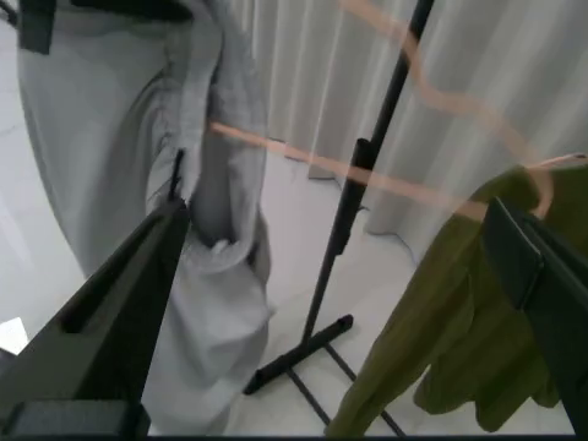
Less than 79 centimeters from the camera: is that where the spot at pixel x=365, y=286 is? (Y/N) N
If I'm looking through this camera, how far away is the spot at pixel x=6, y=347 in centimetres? 109 centimeters
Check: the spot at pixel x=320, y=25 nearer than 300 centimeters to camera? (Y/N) Y
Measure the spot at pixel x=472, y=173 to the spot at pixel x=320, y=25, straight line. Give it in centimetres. 79 centimeters
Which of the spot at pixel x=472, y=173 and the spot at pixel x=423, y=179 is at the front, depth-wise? the spot at pixel x=472, y=173
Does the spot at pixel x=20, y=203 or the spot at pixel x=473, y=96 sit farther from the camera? the spot at pixel x=20, y=203
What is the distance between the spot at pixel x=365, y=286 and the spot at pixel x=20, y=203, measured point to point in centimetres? 129 centimeters
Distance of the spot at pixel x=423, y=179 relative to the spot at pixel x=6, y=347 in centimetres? 139 centimeters
